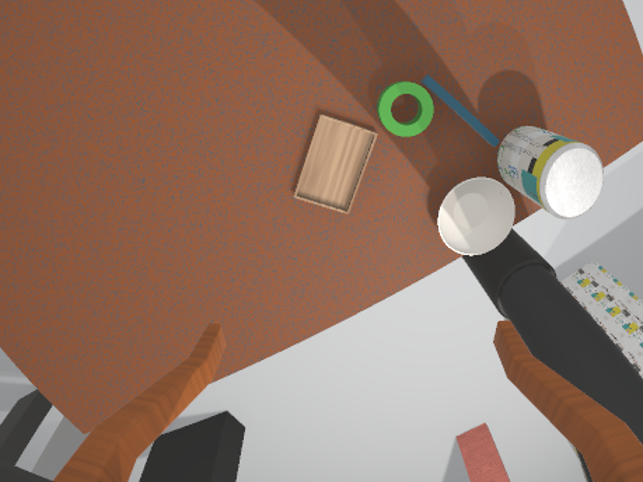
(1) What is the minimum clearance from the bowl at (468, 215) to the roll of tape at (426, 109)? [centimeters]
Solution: 6.8 cm.
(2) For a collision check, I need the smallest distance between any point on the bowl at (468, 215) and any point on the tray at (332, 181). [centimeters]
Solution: 8.9 cm.
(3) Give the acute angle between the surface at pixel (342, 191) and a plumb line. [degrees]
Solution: 90°.
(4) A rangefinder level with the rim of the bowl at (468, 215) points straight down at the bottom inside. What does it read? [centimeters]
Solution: 2.2 cm.
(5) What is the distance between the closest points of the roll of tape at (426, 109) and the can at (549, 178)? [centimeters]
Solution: 9.0 cm.
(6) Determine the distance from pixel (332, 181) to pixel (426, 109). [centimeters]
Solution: 12.4 cm.
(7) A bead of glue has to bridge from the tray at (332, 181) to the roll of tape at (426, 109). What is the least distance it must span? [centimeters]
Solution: 1.0 cm.
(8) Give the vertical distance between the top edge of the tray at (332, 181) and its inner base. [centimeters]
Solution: 0.8 cm.
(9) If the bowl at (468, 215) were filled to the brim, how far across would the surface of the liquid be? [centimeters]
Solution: 8.8 cm.
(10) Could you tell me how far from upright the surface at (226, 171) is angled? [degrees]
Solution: 90°.
